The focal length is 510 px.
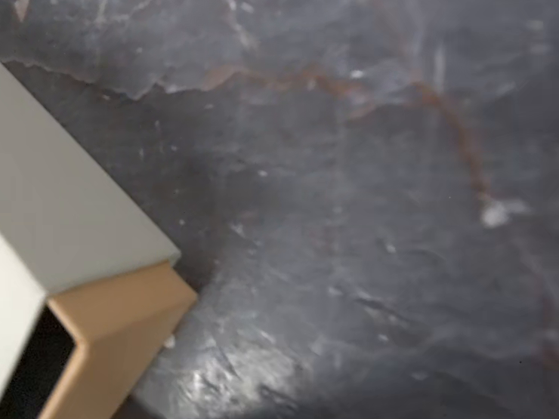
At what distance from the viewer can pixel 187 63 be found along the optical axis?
96 millimetres

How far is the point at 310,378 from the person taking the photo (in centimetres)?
9.0

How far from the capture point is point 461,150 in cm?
8.0

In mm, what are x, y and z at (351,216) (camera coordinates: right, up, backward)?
(10, -1, -87)

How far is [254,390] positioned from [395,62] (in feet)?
0.18

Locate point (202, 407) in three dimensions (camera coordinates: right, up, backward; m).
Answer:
(-0.015, -0.037, -0.100)

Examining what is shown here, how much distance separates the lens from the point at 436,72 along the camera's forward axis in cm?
8.1

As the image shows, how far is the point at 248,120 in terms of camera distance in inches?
3.63

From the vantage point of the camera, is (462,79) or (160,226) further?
(160,226)

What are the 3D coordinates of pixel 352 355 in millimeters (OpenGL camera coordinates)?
(11, -22, -88)

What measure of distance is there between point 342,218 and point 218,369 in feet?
0.12

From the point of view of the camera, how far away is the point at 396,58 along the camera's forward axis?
0.08 metres

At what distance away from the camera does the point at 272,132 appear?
91 millimetres

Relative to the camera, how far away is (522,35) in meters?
0.08

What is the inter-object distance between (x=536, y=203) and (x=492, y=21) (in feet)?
0.07

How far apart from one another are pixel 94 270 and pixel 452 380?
5.5cm

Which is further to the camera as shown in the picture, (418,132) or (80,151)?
(80,151)

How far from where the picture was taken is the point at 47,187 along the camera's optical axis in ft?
0.28

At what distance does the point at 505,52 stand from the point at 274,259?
4.1 cm

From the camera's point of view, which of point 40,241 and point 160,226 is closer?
point 40,241
